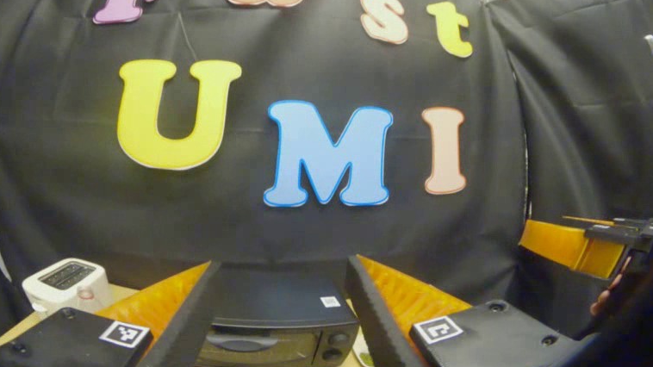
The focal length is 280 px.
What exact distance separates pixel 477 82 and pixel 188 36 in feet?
3.498

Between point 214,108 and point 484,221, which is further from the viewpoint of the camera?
point 484,221

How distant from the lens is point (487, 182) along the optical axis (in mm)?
940

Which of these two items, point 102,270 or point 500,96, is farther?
point 500,96

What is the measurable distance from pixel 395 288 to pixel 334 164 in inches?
26.05

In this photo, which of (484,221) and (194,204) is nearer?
(194,204)

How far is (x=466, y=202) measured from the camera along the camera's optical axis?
0.927m

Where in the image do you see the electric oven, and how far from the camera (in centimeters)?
[273, 334], 40.2 centimeters

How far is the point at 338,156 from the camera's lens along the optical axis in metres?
0.774

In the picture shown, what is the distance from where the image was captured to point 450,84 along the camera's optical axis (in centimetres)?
88.8

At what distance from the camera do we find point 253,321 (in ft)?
1.337

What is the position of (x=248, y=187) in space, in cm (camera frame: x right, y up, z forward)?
(-20.4, -1.5, 70.7)

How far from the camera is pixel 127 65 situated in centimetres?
55.6

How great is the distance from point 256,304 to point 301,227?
326 millimetres

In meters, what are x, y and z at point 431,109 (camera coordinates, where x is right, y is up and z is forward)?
(0.362, 0.263, 0.855)

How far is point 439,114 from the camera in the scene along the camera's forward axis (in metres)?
0.866

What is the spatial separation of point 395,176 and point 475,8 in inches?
39.18

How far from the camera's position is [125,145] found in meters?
0.580

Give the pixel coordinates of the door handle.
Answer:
[239,343]
